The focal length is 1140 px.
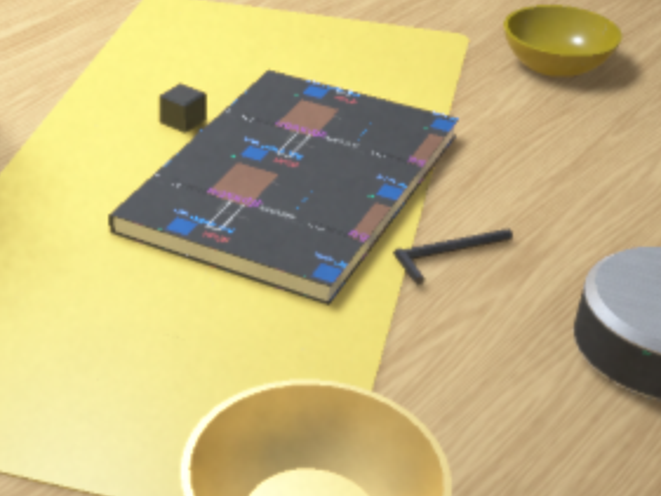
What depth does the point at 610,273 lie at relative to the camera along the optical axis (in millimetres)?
569

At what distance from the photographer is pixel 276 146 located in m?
0.686

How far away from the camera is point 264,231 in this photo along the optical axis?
2.016 feet

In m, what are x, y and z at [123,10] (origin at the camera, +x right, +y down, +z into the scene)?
(-0.156, -0.178, 0.862)

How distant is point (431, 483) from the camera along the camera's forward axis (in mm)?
458

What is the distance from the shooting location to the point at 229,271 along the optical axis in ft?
1.980

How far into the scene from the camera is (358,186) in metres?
0.656

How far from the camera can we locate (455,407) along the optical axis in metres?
0.534

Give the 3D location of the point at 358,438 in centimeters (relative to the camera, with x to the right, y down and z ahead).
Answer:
(1.2, 8.2, 48.8)

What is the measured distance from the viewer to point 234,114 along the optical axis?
2.346 feet

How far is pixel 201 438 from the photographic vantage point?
46.0cm
